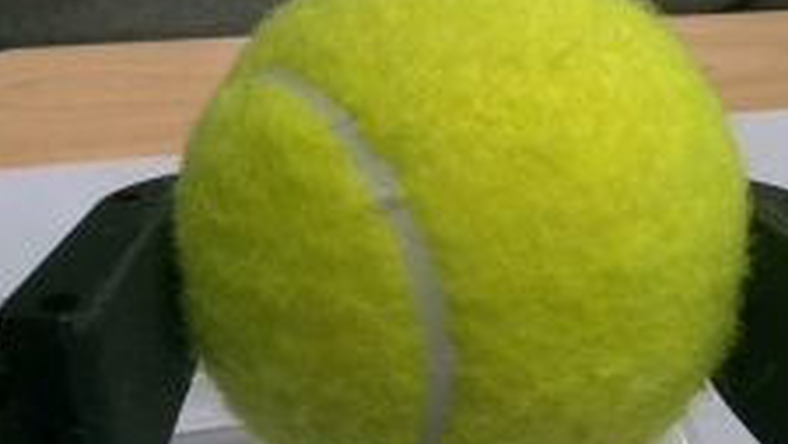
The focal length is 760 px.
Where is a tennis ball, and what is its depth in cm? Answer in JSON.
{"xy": [464, 197], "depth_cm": 7.3}
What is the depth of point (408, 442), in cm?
8.4
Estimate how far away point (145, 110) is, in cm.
34.6
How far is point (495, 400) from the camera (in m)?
0.079
